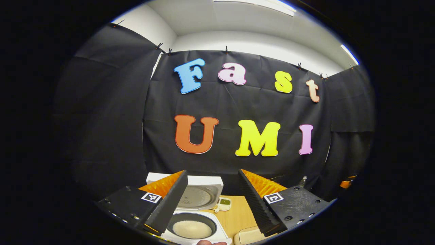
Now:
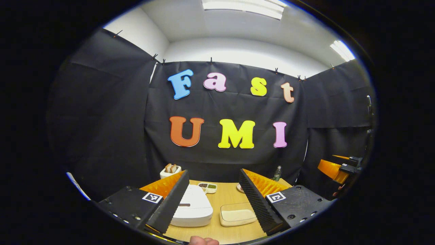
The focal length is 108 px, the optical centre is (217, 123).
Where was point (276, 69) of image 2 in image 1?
[298, 64]
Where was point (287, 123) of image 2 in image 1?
[313, 125]
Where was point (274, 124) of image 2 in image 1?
[300, 126]
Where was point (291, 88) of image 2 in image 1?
[316, 86]
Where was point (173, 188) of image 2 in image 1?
on the gripper
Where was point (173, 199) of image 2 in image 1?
on the gripper
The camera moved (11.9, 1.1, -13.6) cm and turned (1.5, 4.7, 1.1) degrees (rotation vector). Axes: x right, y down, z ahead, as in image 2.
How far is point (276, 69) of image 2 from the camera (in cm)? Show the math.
In image 1: (298, 64)
Lens distortion: too large to triangulate
Depth ≈ 99.6 cm
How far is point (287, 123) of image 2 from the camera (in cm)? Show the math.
In image 1: (313, 125)
Lens distortion: too large to triangulate
Depth ≈ 92.2 cm
